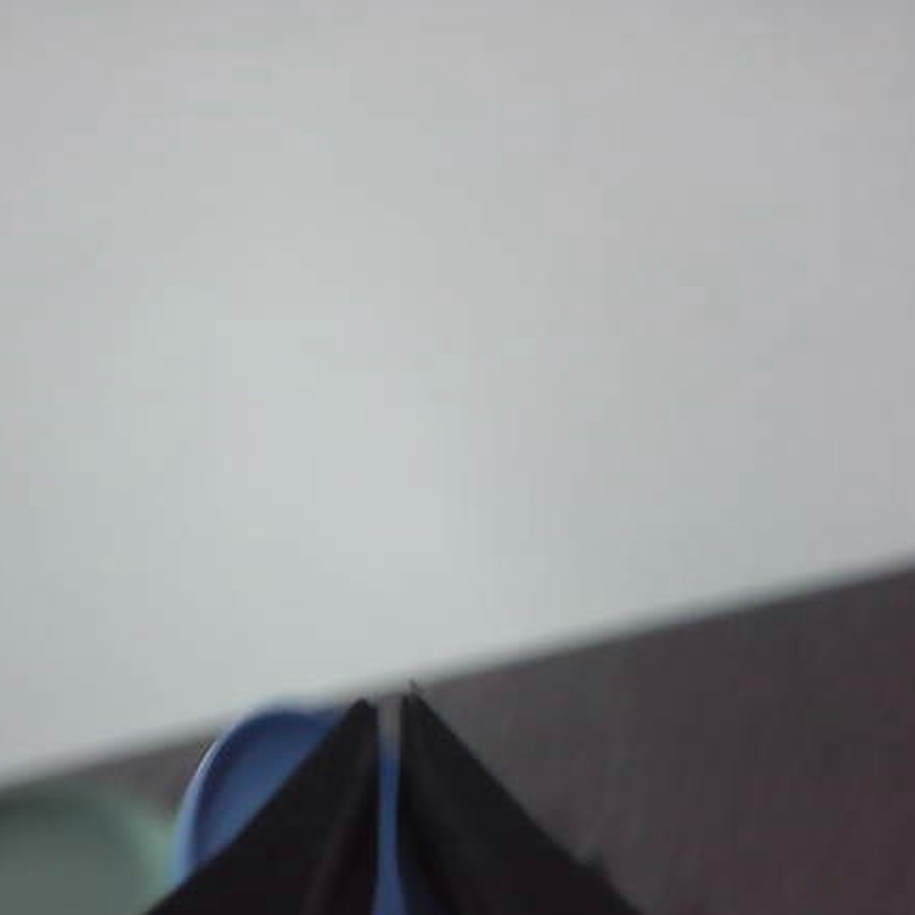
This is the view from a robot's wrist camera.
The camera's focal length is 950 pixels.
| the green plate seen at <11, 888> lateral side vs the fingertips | Left. |
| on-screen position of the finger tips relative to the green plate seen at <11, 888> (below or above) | Above. |
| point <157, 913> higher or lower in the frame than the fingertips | Lower. |
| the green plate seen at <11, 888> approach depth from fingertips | 24 cm. |
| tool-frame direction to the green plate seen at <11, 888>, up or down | Down. |
